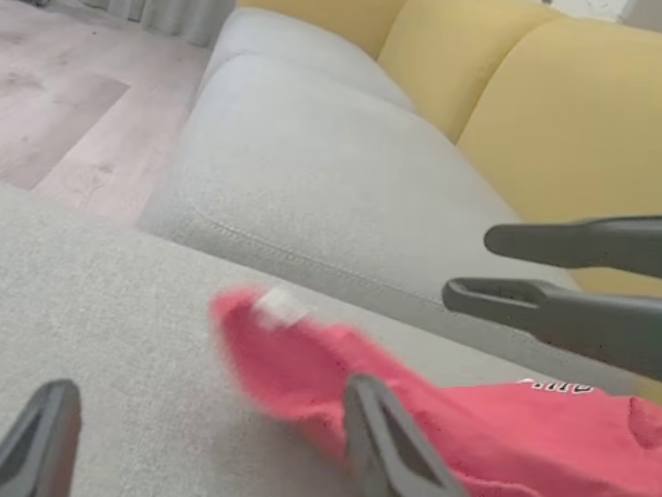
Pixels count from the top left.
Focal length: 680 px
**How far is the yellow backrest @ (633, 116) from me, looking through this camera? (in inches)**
about 43.3 inches

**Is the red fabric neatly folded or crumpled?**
Crumpled

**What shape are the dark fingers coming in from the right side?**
They are long and narrow with rounded tips.

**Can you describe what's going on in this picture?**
A red garment lies crumpled on a grey sofa with yellow back cushions. Dark gripper fingers reach in from the right and bottom edges. Pale wood-look flooring shows at the upper left.

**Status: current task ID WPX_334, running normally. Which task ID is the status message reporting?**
WPX_334

